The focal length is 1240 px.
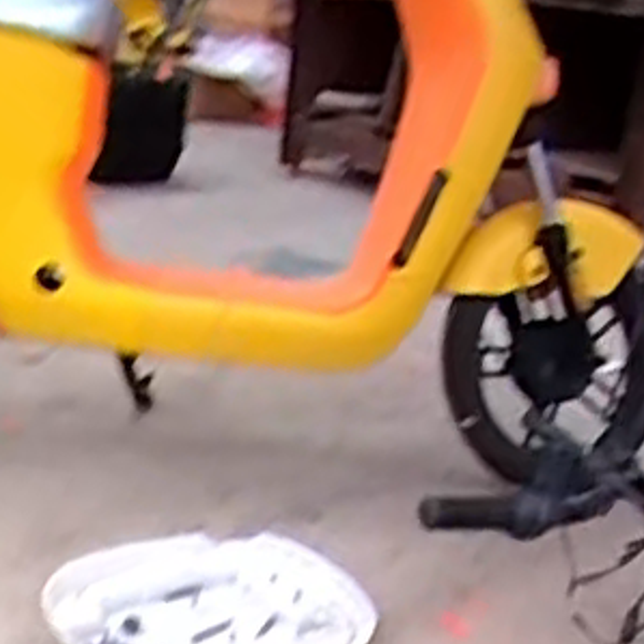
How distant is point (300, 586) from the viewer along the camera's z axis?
4.637 feet

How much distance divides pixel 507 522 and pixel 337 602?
0.826ft

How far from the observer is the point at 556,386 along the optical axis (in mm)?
1836

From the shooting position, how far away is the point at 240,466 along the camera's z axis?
1.792 meters

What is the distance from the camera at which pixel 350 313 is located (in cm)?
166.5

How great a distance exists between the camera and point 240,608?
1.379 metres

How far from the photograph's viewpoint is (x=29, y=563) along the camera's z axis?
1.446 metres

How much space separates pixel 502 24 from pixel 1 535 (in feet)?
2.904

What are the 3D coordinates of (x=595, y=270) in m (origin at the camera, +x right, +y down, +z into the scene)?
(0.381, -0.073, 1.796)

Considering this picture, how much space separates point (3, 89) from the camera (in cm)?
156.8

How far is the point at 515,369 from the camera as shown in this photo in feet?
5.942

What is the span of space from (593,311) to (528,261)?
160 mm

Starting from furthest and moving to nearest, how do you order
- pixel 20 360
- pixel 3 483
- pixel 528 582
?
pixel 20 360, pixel 3 483, pixel 528 582

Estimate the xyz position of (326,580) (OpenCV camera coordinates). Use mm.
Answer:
(4, 296, 1425)

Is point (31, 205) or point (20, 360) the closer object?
point (31, 205)

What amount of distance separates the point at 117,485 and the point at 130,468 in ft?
0.167

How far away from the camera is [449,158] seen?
63.55 inches

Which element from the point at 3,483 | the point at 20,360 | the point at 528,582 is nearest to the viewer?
the point at 528,582

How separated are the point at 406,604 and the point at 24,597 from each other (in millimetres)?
431

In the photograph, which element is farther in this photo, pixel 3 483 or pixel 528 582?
pixel 3 483

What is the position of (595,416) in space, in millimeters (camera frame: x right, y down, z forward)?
(398, 140, 1872)

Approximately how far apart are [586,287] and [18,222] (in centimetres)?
80.4
